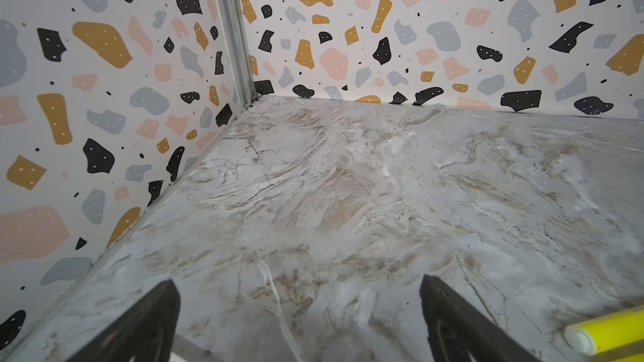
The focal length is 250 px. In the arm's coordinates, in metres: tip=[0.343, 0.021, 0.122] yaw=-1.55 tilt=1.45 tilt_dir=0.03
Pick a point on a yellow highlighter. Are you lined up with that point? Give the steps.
Yellow highlighter: pixel (589, 338)
Where the gripper would land if it went straight down: below the image
Error right in the image ≈ 0.180 m
Error up in the image ≈ 0.018 m
Image right, in the arm's axes = (cos(yaw), sin(yaw)) = (cos(-1.55), sin(-1.55)) = (0.021, -1.000)
Image up, in the arm's axes = (-sin(yaw), cos(yaw)) = (1.000, 0.021)
Move = error right * image right + error up * image up = 0.180 * (0.021, -1.000) + 0.018 * (1.000, 0.021) = (0.022, -0.180) m
New position = tip + move = (0.343, 0.021) + (0.022, -0.180) = (0.365, -0.159) m
Length of the move = sqrt(0.022^2 + (-0.180)^2) = 0.181 m
Lined up (within 0.02 m)? 0.181 >= 0.02, so no
